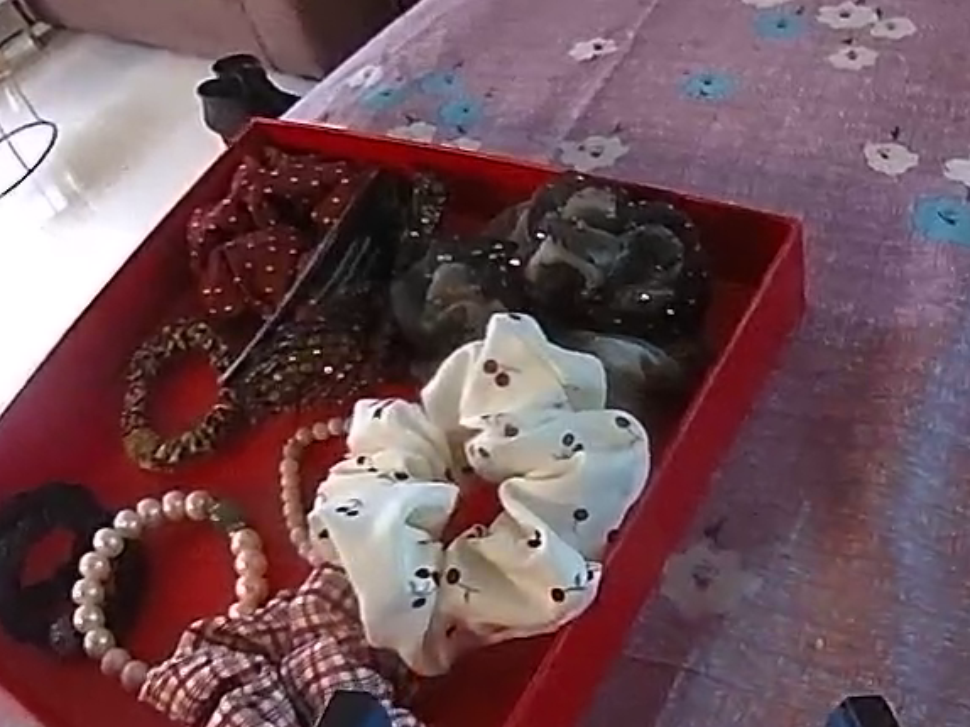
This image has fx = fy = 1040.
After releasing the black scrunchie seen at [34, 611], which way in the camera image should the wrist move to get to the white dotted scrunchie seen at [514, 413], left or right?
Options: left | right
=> right
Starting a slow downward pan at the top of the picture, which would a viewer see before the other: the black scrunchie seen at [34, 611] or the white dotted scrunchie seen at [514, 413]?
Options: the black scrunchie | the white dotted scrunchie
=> the white dotted scrunchie
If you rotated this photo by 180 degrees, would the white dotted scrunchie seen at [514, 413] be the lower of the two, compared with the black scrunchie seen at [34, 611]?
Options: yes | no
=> yes
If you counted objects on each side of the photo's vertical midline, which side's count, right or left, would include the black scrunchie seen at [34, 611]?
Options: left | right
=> left
